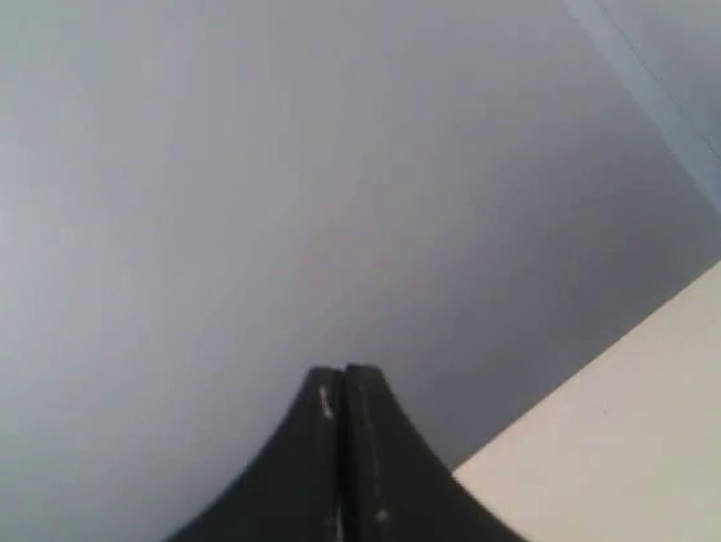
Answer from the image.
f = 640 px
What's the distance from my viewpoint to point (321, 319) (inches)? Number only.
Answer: 31.3
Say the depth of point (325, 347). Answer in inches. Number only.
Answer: 31.4
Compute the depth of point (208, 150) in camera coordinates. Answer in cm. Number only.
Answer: 77.3
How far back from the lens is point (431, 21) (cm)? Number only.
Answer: 82.0
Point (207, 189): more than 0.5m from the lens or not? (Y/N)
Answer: Y.
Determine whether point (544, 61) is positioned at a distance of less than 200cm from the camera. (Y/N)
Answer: Y.
